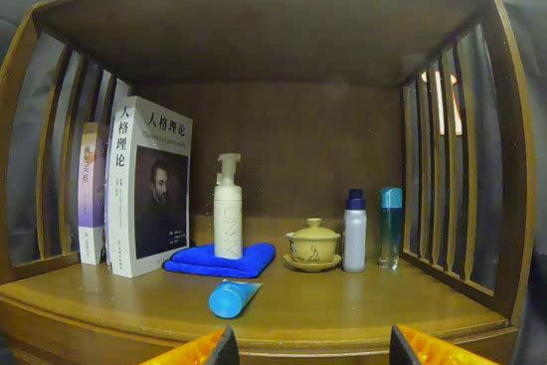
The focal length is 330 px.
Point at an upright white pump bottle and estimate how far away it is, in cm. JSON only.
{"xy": [228, 209], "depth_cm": 47.5}
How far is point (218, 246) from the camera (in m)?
0.476
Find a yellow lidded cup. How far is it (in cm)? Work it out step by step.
Position in the image: (313, 243)
Edges: (288, 244), (337, 244)
Size in the image = 337 − 288 = 49 px
True size ≈ 7.0 cm
Distance = focal length × true size / size in the image = 330 × 7.0 / 49 = 47.1 cm
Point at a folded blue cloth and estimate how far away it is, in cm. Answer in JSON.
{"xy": [213, 266], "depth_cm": 42.5}
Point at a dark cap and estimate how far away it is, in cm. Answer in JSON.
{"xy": [356, 200], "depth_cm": 47.4}
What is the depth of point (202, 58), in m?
0.457
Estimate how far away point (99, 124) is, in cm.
40.2
